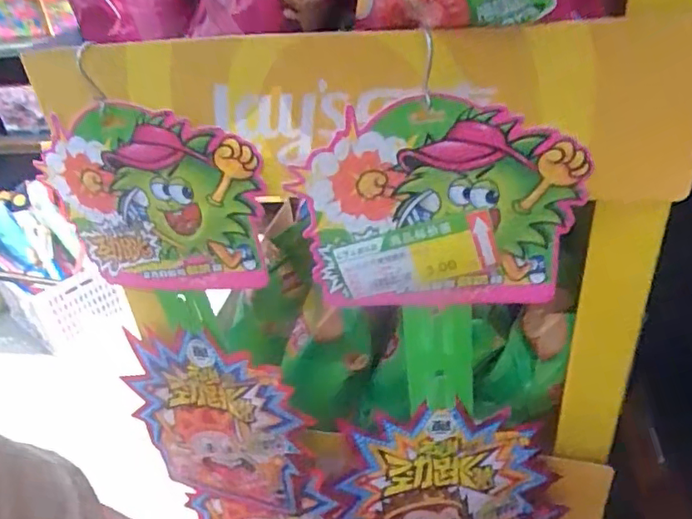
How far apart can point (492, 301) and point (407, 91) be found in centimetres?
13.0

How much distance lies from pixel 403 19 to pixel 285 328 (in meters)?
0.30

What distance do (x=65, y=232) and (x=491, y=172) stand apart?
2.05 meters

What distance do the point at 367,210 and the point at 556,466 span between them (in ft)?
0.77

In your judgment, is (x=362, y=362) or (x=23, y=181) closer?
(x=362, y=362)

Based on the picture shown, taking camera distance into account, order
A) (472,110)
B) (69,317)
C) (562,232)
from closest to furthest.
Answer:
1. (472,110)
2. (562,232)
3. (69,317)

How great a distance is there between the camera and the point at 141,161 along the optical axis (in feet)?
1.08

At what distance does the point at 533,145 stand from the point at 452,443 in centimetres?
21.3

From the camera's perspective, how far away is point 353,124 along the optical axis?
28.7cm

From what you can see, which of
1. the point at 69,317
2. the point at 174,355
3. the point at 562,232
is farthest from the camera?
the point at 69,317

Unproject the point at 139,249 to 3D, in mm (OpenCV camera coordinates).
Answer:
(-131, -6, 366)

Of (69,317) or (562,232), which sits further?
(69,317)

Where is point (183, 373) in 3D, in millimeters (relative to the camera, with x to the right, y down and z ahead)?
(-118, 83, 420)

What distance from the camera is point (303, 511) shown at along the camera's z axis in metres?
0.45

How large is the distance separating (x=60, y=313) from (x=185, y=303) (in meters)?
1.76

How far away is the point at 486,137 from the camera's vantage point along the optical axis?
0.28 metres

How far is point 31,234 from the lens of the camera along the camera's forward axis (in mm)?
2091

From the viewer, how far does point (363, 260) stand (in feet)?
1.08

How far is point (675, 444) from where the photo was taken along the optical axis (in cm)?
51.4

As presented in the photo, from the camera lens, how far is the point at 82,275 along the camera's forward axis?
192.1cm

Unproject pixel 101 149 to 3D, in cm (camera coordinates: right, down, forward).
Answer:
(-14.0, -6.3, 33.0)

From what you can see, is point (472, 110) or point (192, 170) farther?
point (192, 170)

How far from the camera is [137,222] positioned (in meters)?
0.35
